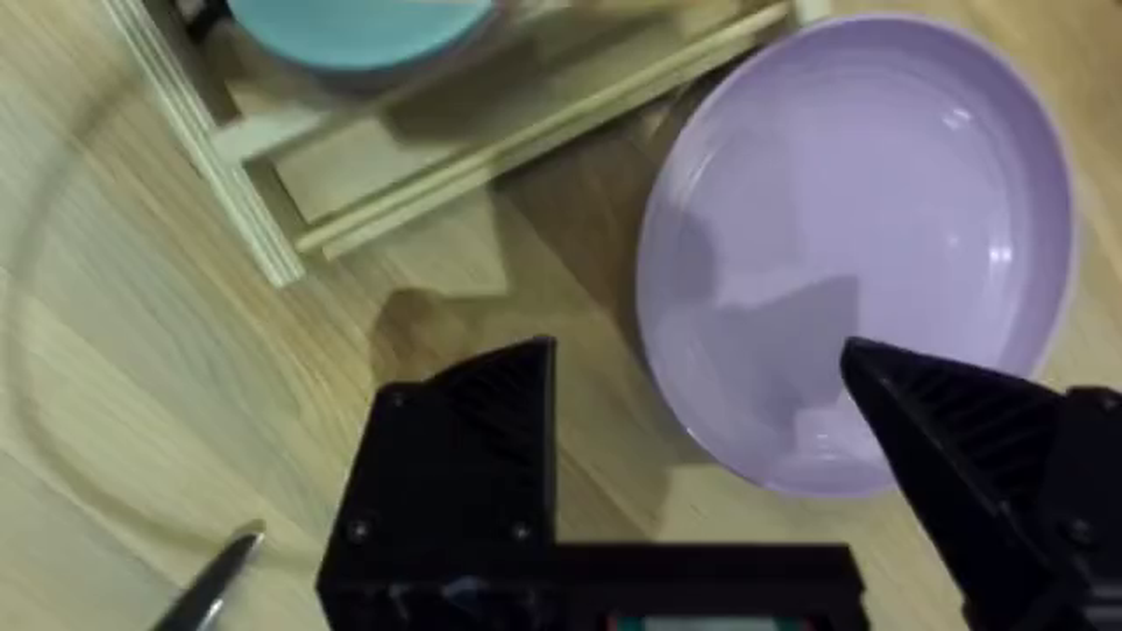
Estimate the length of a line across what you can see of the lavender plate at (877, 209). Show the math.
Physical size ≈ 17.5 cm
Edges: (665, 395), (1039, 100)
Apparent size = sqrt((1039 - 665)^2 + (395 - 100)^2) = 476 px
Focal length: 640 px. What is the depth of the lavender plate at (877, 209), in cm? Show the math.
Distance from the camera = focal length * physical size / apparent size = 640 * 17.5 / 476 = 23.5 cm
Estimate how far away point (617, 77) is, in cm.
21.9
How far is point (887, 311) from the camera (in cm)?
26.0
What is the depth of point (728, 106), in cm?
22.1
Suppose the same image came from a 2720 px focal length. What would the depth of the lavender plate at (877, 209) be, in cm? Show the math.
Distance from the camera = focal length * physical size / apparent size = 2720 * 17.5 / 476 = 100.0 cm
